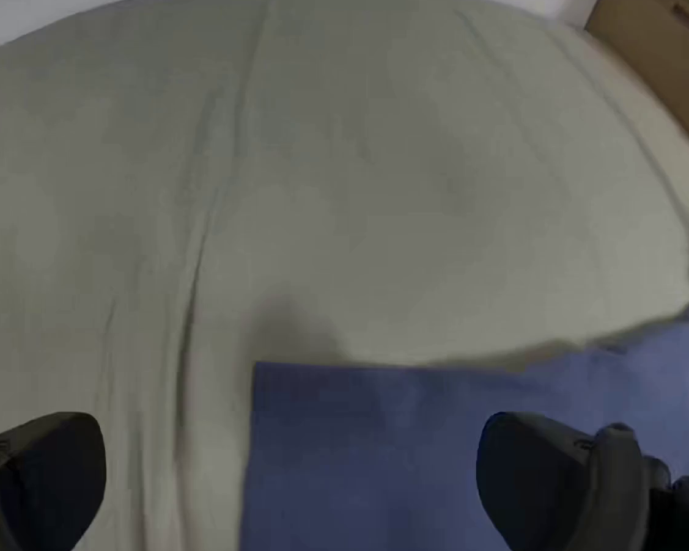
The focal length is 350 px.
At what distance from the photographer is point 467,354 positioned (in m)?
0.17

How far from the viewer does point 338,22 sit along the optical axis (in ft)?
1.03

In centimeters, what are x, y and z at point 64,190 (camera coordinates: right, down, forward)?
(-18.0, -5.4, 17.0)

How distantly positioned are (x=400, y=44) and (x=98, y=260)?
1.106 ft

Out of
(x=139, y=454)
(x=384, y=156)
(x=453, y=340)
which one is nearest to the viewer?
(x=139, y=454)

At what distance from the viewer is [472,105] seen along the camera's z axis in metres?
0.27

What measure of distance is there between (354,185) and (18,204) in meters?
0.23

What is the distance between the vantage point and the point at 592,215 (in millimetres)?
232

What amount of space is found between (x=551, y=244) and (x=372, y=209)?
12.6 cm

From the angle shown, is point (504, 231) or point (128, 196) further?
point (504, 231)

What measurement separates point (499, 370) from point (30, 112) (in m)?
0.41

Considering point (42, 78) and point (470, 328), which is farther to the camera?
point (42, 78)

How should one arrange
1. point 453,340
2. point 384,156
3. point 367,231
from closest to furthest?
1. point 453,340
2. point 367,231
3. point 384,156

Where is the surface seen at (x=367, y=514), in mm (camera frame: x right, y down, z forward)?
(13, 99, 123)

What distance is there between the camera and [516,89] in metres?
0.30

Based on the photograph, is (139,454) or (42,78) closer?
(139,454)

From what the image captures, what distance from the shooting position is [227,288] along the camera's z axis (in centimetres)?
16.1

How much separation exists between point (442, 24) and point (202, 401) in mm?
473

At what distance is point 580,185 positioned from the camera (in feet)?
0.81

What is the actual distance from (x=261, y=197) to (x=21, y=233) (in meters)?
0.16

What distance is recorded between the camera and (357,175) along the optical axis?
8.16 inches

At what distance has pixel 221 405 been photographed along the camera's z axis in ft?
0.45

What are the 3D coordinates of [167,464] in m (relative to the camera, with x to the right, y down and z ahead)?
(-0.071, 0.082, 0.120)
